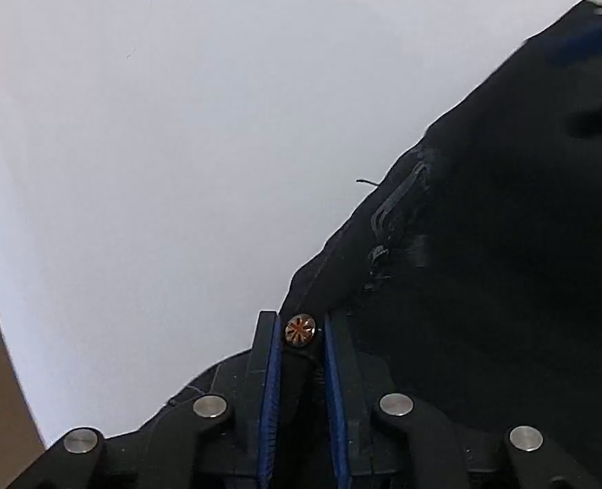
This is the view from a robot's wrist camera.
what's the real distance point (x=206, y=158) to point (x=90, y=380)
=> 13.2 cm.
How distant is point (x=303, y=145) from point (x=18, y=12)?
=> 34.7 cm.
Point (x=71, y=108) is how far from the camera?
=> 24.2 cm.
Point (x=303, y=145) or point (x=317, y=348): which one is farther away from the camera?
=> Point (x=303, y=145).
